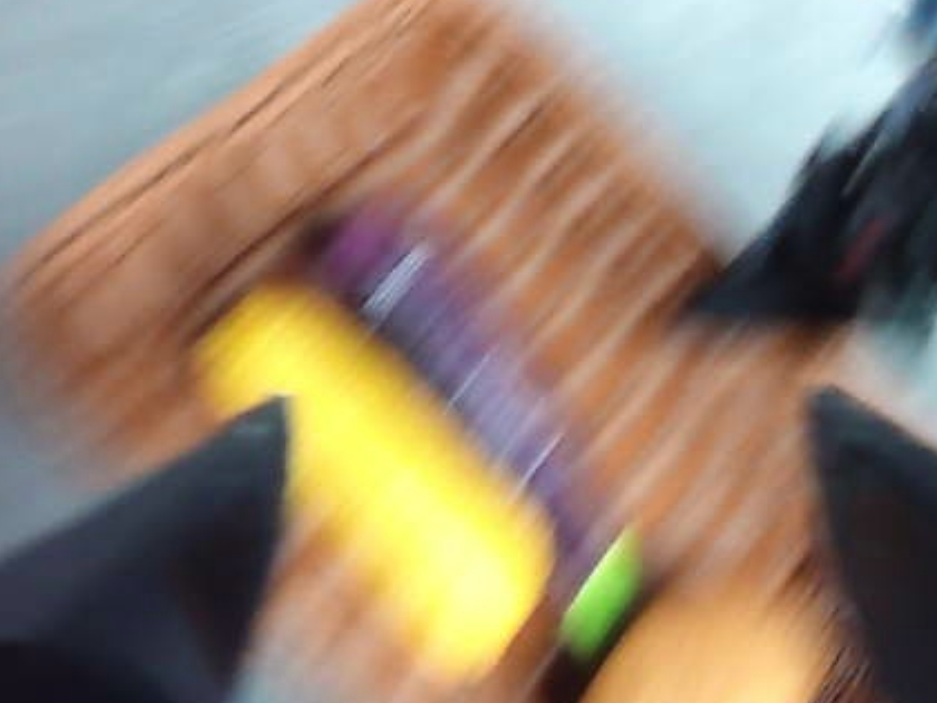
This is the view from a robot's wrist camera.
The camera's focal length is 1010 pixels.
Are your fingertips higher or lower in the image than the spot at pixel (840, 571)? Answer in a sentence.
In the image, the fingertips appear higher than the spot at pixel (840, 571).
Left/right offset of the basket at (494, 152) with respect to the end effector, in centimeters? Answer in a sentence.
Laterally, the basket at (494, 152) lies away from the gripper tips by 2.9 cm to the left.
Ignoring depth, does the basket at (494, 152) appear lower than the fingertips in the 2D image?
No.
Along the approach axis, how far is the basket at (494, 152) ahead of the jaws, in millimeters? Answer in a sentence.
Looking down the gripper's axis, the fingertips are behind the basket at (494, 152) by 367 mm.
